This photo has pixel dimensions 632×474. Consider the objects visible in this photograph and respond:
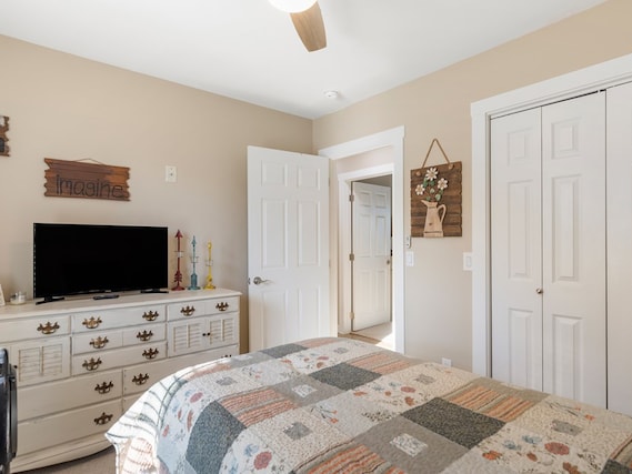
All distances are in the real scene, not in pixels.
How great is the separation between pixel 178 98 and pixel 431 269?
8.16 ft

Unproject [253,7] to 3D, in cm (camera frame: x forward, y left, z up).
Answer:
(195, 34, 127)

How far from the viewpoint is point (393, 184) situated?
3.04 m

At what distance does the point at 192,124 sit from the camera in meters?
3.00

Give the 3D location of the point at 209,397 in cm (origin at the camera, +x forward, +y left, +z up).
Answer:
(120, 36, -55)

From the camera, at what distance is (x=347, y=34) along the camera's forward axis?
2.21 meters

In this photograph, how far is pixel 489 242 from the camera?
95.5 inches

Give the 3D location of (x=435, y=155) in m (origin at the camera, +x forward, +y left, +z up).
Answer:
(2.70, -0.93, 0.63)

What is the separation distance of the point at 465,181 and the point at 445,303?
915 mm

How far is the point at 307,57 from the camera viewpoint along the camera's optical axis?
249 centimetres

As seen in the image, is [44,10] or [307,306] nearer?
[44,10]

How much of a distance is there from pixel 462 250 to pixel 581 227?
0.72 meters

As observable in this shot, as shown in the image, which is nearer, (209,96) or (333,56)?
(333,56)

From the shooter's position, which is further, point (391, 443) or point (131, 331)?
point (131, 331)

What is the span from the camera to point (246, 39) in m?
2.27

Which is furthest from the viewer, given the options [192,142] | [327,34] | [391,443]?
[192,142]

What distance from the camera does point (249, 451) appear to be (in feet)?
3.06

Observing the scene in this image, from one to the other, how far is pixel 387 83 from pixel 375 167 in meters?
1.20

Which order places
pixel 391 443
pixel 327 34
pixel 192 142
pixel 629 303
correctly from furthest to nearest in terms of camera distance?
pixel 192 142 > pixel 327 34 > pixel 629 303 > pixel 391 443

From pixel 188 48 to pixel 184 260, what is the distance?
1.59m

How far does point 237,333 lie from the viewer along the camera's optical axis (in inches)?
107

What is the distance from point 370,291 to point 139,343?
3366 millimetres

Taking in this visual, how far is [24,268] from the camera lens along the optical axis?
90.8 inches
